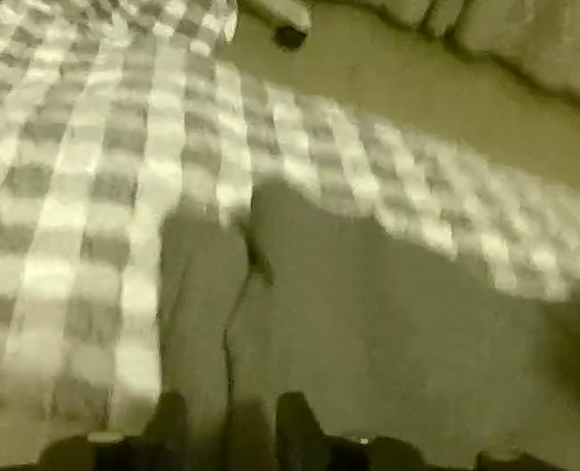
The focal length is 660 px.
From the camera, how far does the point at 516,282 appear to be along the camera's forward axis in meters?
0.32

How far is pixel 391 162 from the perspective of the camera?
1.206 ft

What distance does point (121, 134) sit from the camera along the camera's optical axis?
0.923 ft

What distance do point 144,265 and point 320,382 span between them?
7.6 cm

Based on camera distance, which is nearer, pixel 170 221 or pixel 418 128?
pixel 170 221

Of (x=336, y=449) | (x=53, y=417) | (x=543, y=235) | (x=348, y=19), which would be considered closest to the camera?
(x=336, y=449)

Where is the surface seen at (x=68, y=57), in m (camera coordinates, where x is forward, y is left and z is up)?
(0.353, 0.123, 0.102)

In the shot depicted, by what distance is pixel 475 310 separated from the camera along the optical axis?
0.890ft

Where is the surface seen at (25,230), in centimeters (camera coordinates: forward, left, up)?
(22.7, 9.5, 0.2)

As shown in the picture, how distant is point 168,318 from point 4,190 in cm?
8.3

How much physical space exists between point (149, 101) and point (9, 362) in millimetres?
167

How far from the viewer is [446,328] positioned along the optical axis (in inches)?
10.12

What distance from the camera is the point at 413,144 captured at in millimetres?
395

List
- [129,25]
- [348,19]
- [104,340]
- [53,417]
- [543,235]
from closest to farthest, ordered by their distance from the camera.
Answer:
1. [53,417]
2. [104,340]
3. [543,235]
4. [129,25]
5. [348,19]

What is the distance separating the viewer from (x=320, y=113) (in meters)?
0.39

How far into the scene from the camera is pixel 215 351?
0.707ft

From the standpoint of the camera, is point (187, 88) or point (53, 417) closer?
point (53, 417)

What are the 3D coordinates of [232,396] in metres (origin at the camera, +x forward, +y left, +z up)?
(0.203, 0.017, -0.050)

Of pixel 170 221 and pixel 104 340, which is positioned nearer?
pixel 104 340

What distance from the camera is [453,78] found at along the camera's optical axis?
5.515ft

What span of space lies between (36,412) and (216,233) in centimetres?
10.4

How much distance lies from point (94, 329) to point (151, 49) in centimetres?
22.9

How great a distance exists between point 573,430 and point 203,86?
25.2cm
